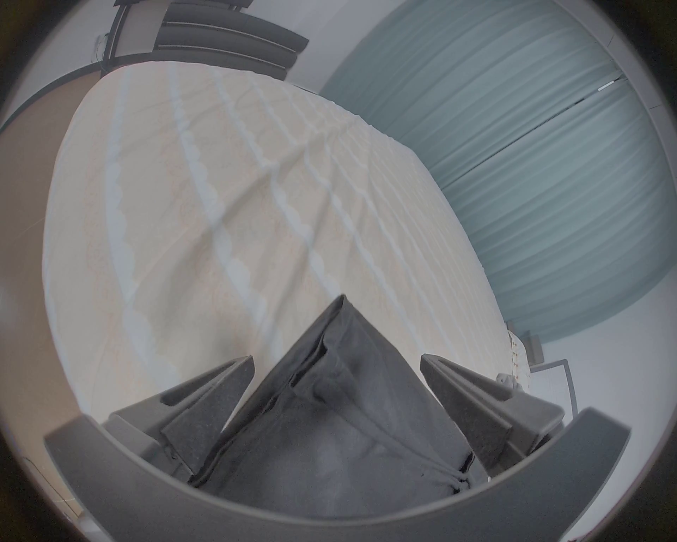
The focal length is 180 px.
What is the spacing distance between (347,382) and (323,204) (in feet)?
0.61

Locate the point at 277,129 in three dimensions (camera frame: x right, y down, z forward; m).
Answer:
(-0.086, -0.204, 0.216)

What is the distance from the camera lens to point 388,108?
1.20m

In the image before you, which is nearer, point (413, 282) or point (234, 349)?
point (234, 349)

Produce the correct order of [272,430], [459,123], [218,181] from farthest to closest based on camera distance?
[459,123] > [218,181] > [272,430]

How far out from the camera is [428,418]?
16.2 centimetres

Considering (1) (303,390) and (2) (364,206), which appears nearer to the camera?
(1) (303,390)

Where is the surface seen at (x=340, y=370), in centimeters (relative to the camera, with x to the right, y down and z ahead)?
(0.2, 7.4, 12.6)

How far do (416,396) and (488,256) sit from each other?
60.59 inches

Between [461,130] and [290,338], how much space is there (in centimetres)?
166.7

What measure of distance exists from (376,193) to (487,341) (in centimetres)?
61.5

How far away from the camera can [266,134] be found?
19.6cm

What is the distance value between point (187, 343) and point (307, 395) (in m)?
0.09

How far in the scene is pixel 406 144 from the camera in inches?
49.52

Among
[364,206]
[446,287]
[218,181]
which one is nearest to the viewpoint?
[218,181]

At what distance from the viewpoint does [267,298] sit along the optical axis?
5.23 inches

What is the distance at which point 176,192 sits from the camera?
0.362ft

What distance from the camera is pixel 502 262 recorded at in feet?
3.72

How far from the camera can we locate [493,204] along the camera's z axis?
1.05m

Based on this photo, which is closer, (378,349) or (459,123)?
(378,349)

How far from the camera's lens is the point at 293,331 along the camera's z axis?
135 millimetres

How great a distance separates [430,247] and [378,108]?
5.267 ft

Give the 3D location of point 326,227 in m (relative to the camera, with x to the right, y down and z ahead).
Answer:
(-0.012, -0.048, 0.199)
